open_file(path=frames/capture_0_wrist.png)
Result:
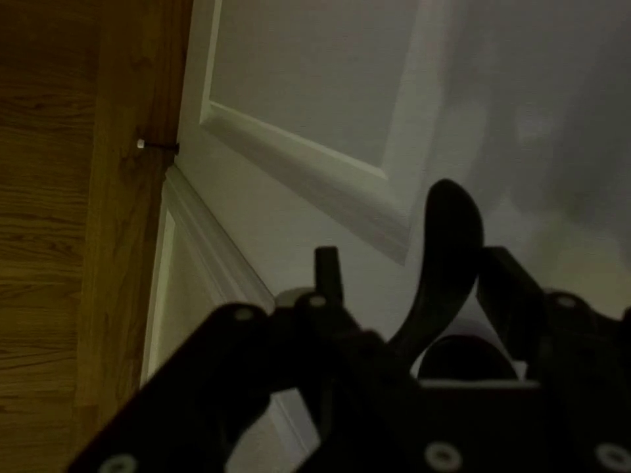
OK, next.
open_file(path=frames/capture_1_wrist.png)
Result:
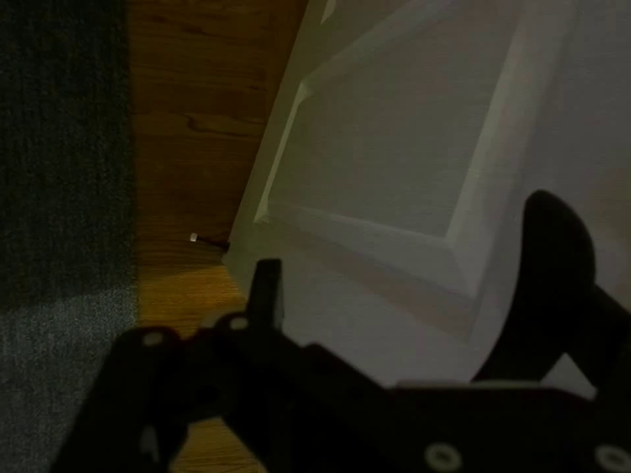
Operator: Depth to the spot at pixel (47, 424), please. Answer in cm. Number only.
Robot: 98.4
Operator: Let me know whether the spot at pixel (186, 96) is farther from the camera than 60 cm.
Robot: yes
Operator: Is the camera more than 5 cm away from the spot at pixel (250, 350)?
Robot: yes
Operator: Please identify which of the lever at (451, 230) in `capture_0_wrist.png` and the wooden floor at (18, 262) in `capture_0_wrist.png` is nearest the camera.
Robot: lever
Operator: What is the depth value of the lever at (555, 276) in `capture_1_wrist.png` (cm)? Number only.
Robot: 15.0
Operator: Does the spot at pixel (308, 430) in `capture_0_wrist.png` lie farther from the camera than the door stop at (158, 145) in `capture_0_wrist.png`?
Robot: no
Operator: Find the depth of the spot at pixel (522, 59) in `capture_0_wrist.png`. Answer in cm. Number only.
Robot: 21.2
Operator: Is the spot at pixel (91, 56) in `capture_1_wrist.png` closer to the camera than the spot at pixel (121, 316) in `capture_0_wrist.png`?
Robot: yes
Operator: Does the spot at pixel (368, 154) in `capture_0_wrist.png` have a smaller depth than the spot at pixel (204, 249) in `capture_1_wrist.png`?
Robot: yes
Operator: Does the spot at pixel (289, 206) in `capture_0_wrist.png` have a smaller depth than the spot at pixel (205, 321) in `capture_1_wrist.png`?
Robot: yes
